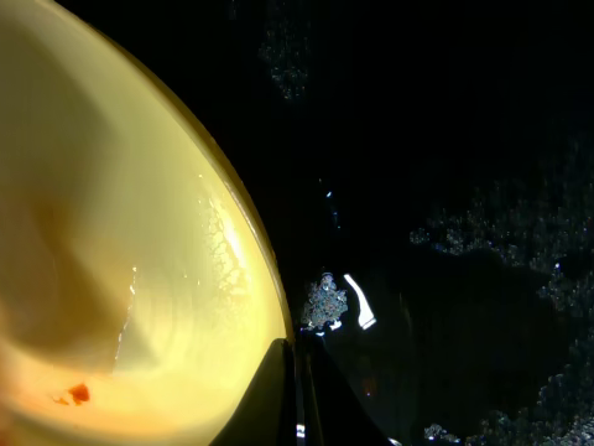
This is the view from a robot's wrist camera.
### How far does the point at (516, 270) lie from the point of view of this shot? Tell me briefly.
Around 4.0 inches.

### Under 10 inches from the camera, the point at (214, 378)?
Yes

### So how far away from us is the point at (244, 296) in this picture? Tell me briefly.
The camera is 4.4 inches from the point at (244, 296).

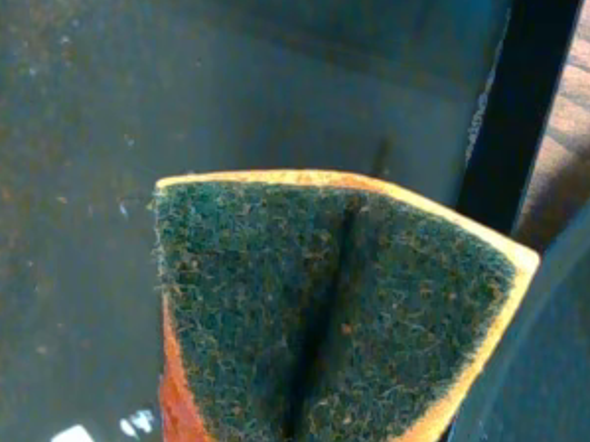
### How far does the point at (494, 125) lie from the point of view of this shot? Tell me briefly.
Around 8.1 inches.

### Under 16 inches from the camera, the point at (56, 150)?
Yes

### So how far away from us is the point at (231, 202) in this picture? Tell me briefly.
The camera is 3.5 inches from the point at (231, 202).

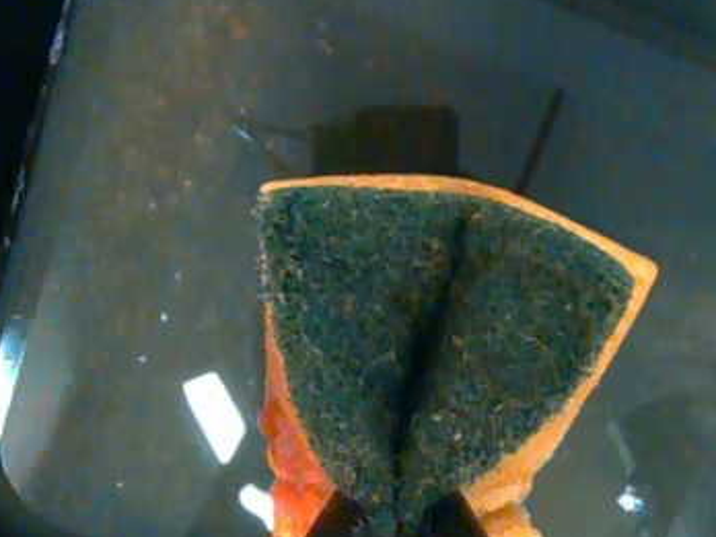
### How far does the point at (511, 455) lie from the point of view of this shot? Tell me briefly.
Around 3.3 inches.

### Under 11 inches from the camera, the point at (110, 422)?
Yes

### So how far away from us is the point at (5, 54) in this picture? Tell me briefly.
The camera is 4.8 inches from the point at (5, 54).

